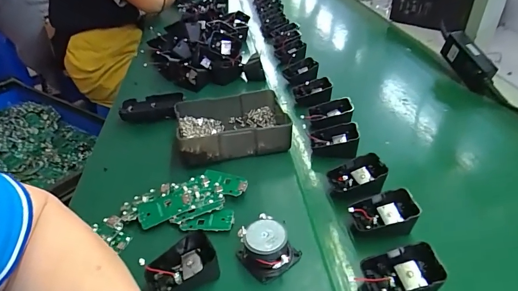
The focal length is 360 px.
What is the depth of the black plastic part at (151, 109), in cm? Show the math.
Edges: (120, 107), (183, 100)
Real size ≈ 11.0 cm
Size in pixels = sqrt((183 - 120)^2 + (107 - 100)^2) = 63 px
Depth = focal length * real size / size in pixels = 360 * 11.0 / 63 = 62.9 cm
